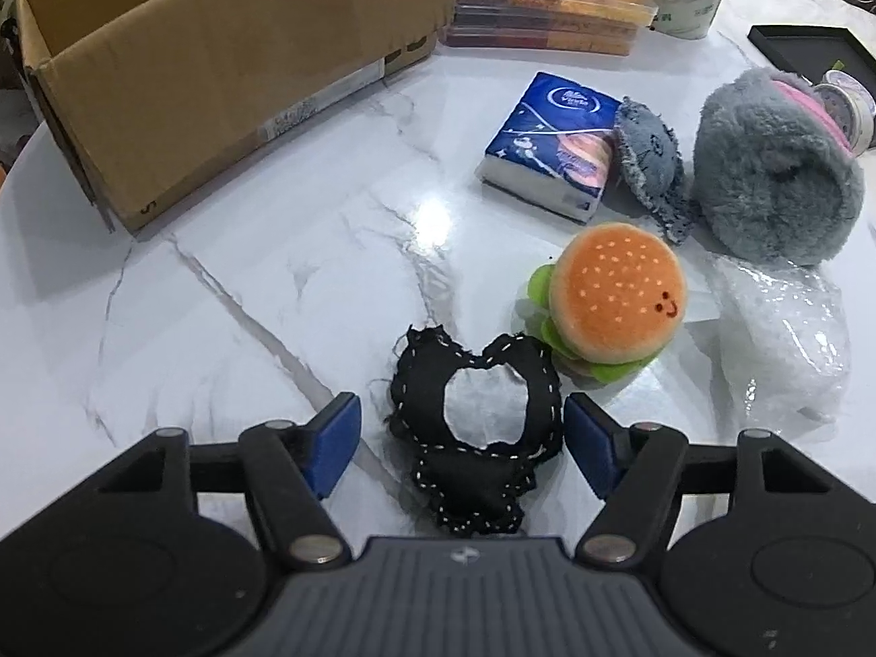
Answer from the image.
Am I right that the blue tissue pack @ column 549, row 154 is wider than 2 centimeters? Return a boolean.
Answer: true
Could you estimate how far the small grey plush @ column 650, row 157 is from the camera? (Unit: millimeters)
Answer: 207 millimeters
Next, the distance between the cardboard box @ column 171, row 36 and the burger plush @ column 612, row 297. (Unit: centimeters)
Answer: 18.2 centimeters
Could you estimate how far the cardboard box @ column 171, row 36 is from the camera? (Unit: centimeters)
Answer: 14.2 centimeters
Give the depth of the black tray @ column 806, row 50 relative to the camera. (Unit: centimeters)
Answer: 85.4 centimeters
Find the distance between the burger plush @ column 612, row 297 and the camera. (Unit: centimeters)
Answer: 16.2 centimeters
